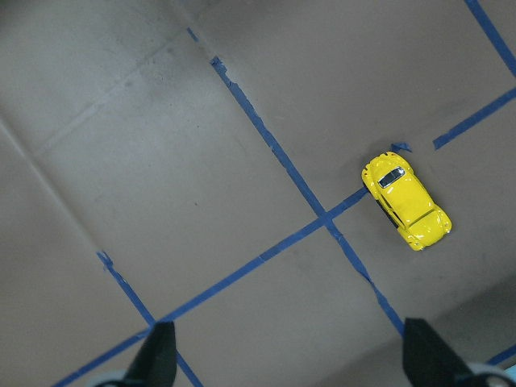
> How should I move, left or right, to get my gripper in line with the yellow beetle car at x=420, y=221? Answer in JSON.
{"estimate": "right"}
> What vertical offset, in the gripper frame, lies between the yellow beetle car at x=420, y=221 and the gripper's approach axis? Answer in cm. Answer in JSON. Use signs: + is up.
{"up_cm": 1.1}
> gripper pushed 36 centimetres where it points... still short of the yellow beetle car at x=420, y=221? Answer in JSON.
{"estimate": false}
